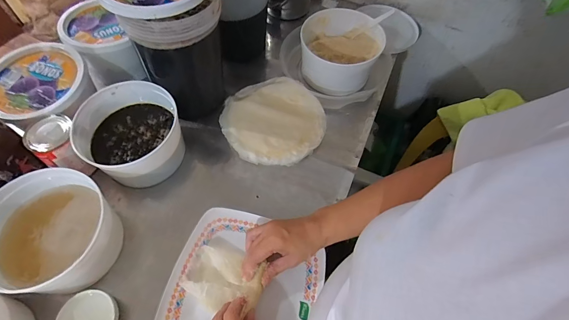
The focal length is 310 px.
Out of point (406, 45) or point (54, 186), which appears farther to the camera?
point (406, 45)

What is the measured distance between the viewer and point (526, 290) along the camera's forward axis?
0.193 metres

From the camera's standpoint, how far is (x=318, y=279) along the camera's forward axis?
0.489 meters

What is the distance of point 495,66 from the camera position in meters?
0.878

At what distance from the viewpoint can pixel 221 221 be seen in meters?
0.527

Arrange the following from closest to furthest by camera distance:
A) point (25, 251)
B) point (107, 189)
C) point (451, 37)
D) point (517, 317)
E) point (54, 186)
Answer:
point (517, 317) → point (25, 251) → point (54, 186) → point (107, 189) → point (451, 37)

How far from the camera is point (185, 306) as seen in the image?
1.532 feet

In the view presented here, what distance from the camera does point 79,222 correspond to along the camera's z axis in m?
0.462

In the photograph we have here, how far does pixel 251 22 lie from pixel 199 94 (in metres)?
0.196

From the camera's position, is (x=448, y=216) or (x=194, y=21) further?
(x=194, y=21)

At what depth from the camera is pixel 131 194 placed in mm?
557

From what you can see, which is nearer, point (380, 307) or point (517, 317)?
point (517, 317)

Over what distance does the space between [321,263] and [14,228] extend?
466 mm

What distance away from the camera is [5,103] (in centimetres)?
52.2

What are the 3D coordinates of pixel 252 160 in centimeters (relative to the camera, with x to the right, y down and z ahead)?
(-6.1, 0.2, 59.3)

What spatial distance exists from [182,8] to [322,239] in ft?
1.303

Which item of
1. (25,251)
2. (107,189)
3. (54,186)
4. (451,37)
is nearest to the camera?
(25,251)

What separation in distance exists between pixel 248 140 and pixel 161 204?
0.649ft

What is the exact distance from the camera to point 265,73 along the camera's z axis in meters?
0.765

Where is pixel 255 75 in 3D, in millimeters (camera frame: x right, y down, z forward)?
(-73, -205, 758)

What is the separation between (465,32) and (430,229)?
0.859 m

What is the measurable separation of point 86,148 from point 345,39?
1.909 ft

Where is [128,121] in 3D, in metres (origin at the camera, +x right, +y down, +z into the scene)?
(-0.292, -0.072, 0.575)
